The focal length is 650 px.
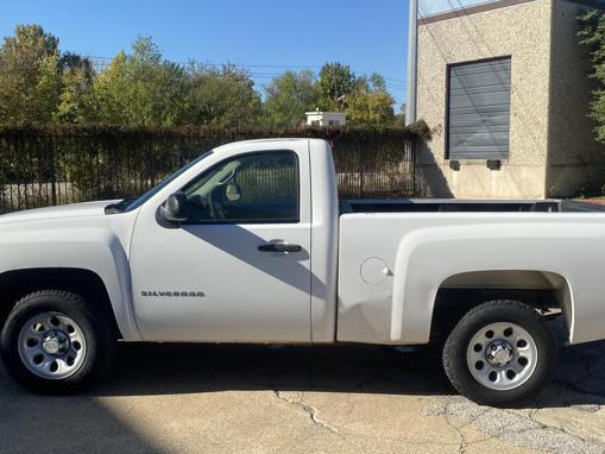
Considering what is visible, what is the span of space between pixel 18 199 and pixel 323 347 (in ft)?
37.6

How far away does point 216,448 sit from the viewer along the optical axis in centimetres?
403

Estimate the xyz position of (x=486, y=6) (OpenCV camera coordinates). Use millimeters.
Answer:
(6346, -7595, 22393)

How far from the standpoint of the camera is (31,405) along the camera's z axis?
4.70 meters

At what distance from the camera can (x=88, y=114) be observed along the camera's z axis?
38.6 metres

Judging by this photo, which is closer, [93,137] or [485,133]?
[93,137]

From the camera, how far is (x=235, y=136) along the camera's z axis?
18118mm

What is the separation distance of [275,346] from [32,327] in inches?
86.4

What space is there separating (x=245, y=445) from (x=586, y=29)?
20938 mm

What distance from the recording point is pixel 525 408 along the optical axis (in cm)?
475

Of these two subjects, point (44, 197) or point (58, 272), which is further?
point (44, 197)

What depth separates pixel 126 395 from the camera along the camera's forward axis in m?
4.90

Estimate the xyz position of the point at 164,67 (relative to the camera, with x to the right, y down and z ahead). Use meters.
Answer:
(-8.30, -9.62, 39.23)

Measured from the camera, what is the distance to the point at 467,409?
4682 millimetres

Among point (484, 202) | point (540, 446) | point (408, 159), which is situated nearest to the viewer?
point (540, 446)

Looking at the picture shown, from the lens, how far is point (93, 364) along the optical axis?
4781mm

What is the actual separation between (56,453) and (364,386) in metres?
2.30

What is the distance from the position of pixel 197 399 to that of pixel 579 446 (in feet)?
8.63

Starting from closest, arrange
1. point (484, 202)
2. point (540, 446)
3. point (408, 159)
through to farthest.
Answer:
1. point (540, 446)
2. point (484, 202)
3. point (408, 159)

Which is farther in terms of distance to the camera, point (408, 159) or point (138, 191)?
point (408, 159)

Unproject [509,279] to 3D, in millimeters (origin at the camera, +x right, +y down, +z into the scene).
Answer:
(1519, 388, 4774)

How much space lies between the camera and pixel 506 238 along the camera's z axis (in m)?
4.51

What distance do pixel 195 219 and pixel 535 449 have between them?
8.96 feet
